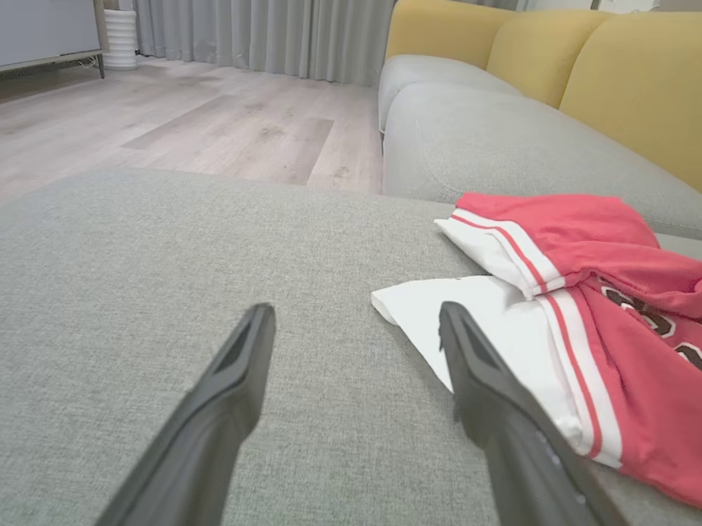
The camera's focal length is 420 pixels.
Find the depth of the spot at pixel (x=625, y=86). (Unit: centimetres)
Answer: About 112.8 centimetres from the camera.
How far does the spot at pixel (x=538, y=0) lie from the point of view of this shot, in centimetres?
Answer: I'd estimate 278.9 centimetres.
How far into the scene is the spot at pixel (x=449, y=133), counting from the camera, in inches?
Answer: It's 32.6 inches away.
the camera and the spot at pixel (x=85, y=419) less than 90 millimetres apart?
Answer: Nope.
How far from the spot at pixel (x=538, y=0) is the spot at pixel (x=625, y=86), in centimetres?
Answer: roughly 216.0 centimetres
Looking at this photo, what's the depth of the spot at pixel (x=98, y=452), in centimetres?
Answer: It's about 16.9 centimetres away.
